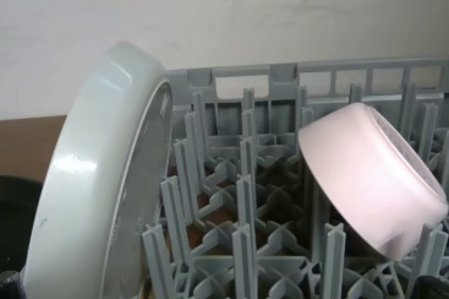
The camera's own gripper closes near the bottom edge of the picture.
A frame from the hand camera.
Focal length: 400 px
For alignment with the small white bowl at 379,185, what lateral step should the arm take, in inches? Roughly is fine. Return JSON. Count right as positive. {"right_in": 4}
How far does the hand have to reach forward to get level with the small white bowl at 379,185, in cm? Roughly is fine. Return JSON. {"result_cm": 15}
